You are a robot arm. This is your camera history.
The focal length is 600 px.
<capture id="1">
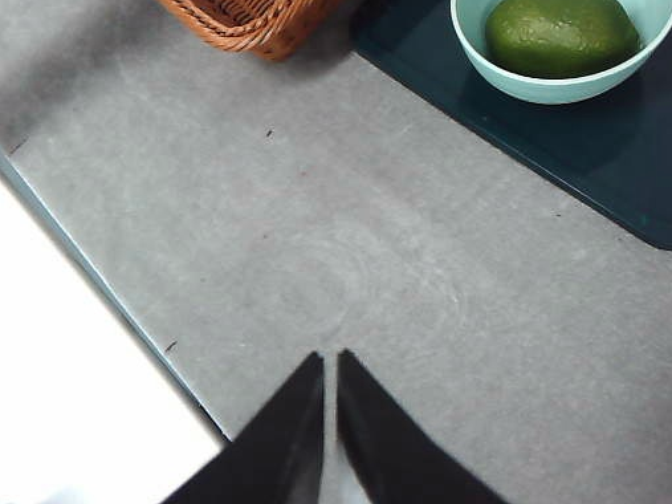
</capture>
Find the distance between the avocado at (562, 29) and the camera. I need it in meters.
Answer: 0.323
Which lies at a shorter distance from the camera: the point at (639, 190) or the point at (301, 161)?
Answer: point at (639, 190)
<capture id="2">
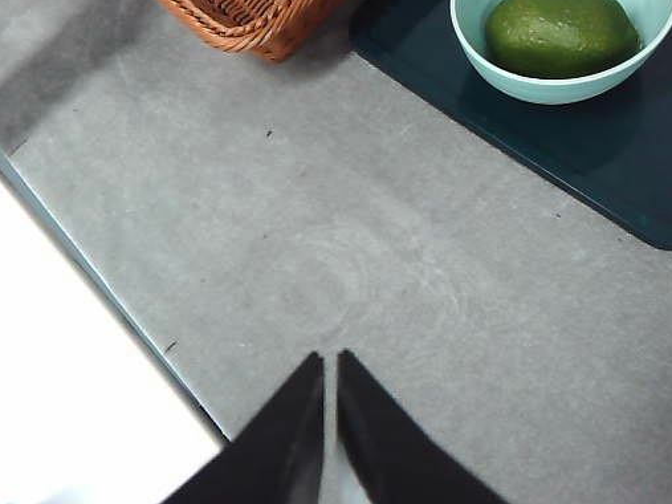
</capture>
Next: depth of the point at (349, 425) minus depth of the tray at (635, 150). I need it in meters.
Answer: -0.249
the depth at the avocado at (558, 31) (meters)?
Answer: 0.324
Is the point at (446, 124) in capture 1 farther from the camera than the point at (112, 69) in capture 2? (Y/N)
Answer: N
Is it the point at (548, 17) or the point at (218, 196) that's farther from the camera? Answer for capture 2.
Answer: point at (218, 196)
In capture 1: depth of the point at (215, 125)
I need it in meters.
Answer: 0.427
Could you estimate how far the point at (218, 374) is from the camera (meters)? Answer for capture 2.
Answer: 0.365
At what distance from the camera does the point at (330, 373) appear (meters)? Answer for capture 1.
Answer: 0.349
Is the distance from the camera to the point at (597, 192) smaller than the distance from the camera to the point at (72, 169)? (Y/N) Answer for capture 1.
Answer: Y
